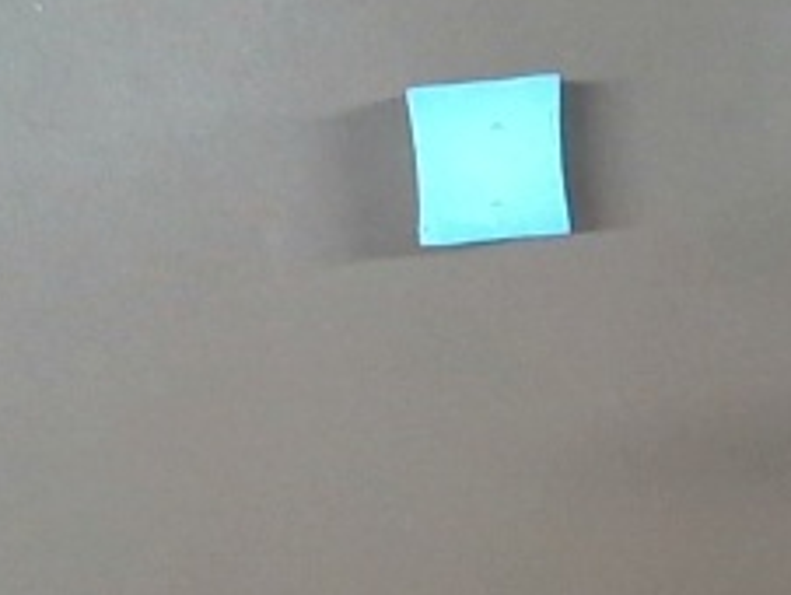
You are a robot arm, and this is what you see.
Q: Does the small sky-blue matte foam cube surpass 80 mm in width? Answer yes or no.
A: no
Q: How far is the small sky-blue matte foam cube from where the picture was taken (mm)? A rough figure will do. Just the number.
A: 526
